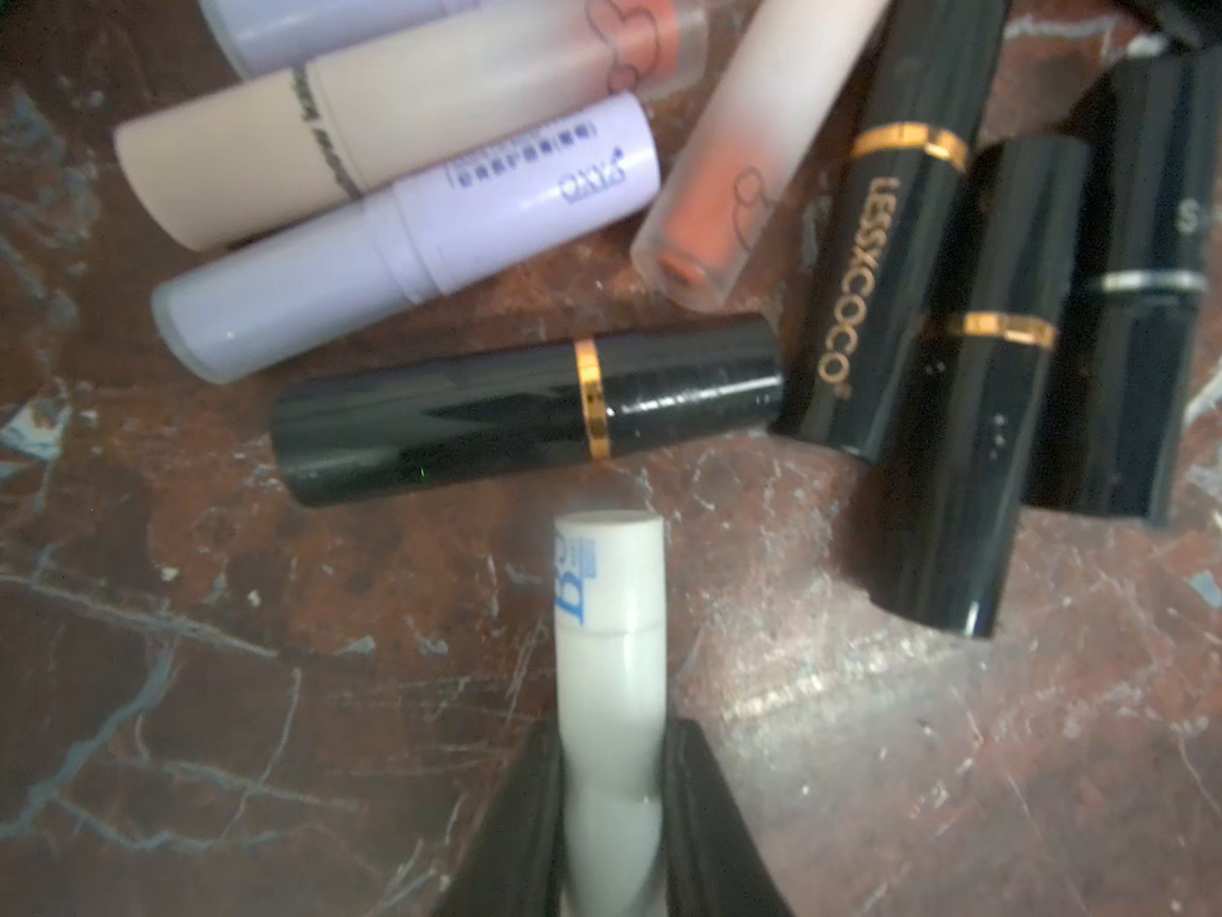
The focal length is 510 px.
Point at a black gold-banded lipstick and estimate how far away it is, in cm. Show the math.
Location: (944, 43)
Opposite edges: (835, 205), (945, 233)
Size in the image = √((945 − 835)² + (233 − 205)²) = 114 px
True size ≈ 1.8 cm
Distance = focal length × true size ÷ size in the image = 510 × 1.8 ÷ 114 = 8.1 cm
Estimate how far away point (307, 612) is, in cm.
9.6
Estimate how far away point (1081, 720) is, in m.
0.107
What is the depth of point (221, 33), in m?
0.079
